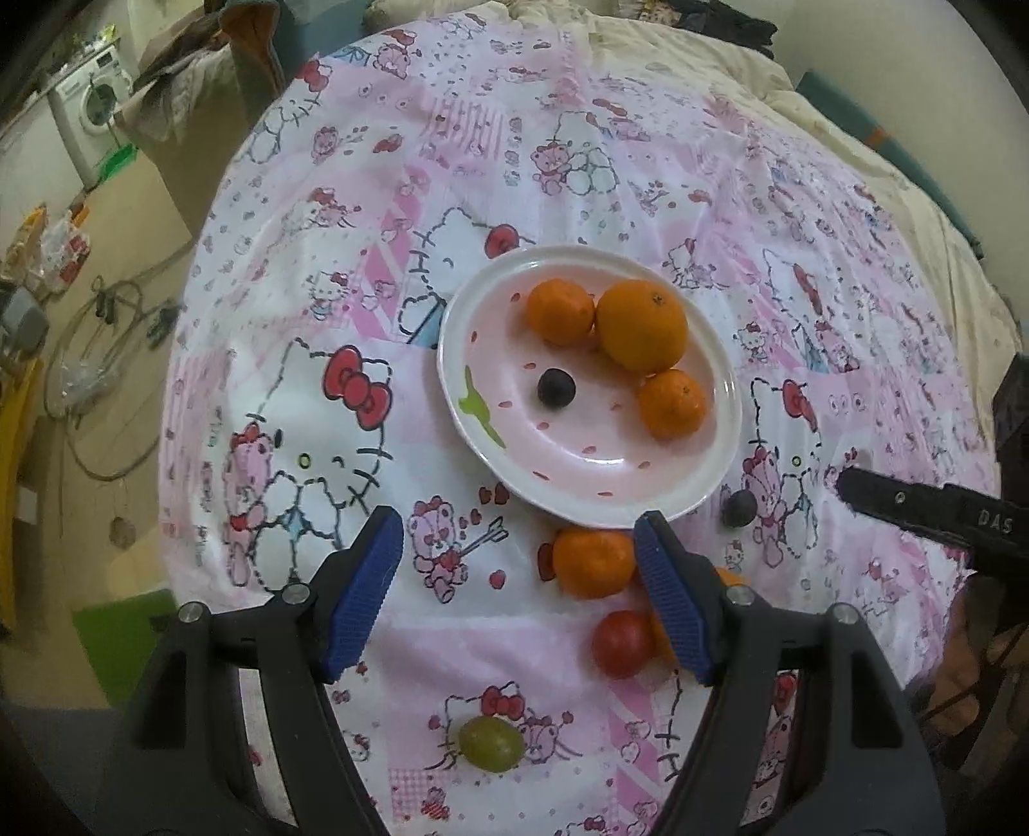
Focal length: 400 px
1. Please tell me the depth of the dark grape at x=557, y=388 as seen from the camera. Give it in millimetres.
232 millimetres
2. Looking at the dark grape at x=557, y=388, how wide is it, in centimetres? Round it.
2 centimetres
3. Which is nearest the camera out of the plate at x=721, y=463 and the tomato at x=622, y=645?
the tomato
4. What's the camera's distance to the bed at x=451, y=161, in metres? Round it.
0.30 metres
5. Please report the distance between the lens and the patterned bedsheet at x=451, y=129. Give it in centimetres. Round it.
31 centimetres
